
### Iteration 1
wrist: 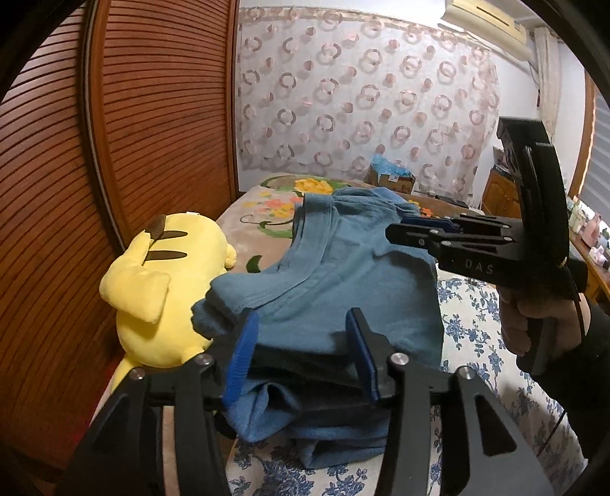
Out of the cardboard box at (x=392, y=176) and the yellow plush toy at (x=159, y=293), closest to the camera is the yellow plush toy.
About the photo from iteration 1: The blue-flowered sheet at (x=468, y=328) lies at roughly 24.5 cm from the camera.

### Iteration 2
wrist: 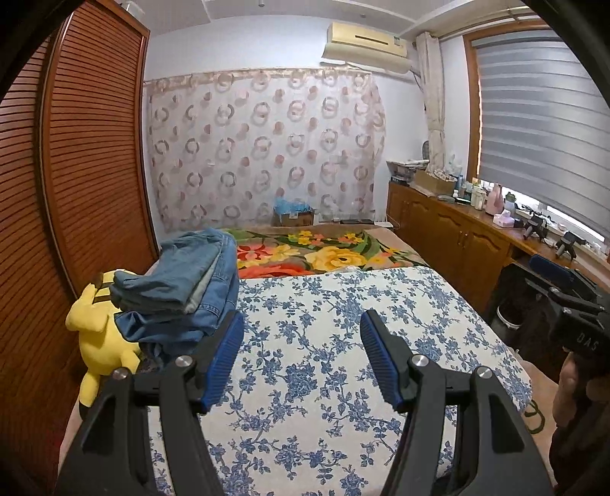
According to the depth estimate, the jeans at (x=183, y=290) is 29.4 cm from the camera.
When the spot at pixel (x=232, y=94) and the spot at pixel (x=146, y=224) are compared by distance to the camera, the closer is the spot at pixel (x=146, y=224).
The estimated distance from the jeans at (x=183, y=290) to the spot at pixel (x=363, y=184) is 216.1 cm.
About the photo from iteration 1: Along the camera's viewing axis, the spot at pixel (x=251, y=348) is 9.3 cm out.
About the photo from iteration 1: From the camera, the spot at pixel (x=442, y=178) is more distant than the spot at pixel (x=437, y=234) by 156.2 cm.
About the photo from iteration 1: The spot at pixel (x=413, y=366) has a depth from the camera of 6.6 cm.
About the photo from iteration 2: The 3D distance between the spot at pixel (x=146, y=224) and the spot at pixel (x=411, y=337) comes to 134.9 cm.
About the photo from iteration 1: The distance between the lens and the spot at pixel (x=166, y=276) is 34.1 cm.
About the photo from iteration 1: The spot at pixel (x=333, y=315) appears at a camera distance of 12.9 cm.
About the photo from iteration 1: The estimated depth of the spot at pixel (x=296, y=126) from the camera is 171.5 cm.
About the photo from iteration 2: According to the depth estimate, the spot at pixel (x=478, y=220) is 117.2 cm from the camera.
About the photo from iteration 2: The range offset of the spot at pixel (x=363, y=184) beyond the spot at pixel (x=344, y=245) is 81.5 cm.
